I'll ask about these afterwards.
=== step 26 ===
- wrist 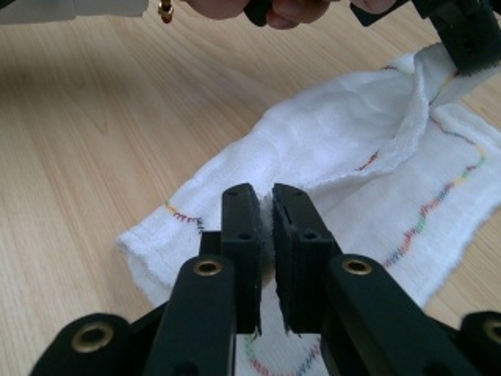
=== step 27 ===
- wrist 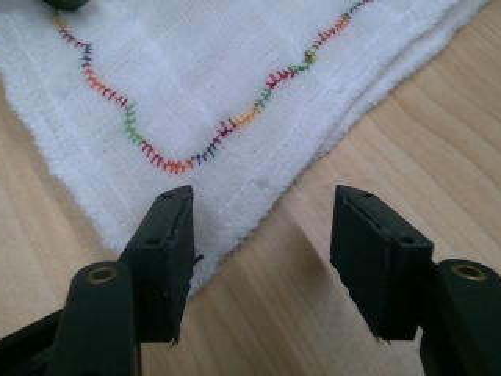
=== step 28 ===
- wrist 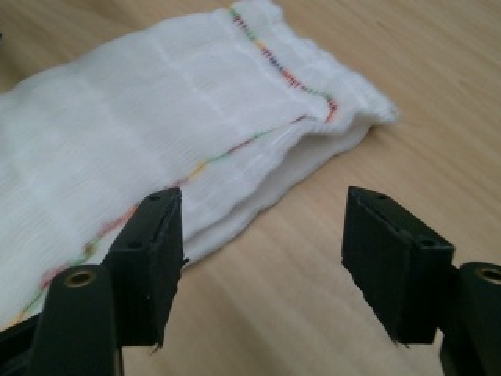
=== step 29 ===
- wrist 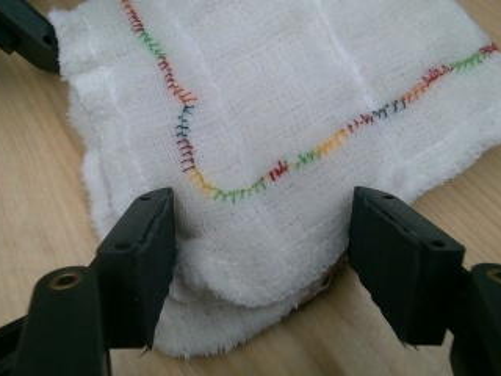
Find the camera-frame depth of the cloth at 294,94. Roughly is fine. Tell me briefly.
Depth: 98 mm.
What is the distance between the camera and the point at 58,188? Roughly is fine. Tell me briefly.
About 116 mm.
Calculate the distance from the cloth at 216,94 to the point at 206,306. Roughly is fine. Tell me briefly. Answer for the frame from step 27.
roughly 76 mm
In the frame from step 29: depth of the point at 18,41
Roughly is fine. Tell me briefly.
116 mm.
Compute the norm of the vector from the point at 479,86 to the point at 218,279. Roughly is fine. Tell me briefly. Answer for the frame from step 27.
Roughly 141 mm.
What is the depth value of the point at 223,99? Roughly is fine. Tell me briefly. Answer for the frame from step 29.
Somewhere near 99 mm.
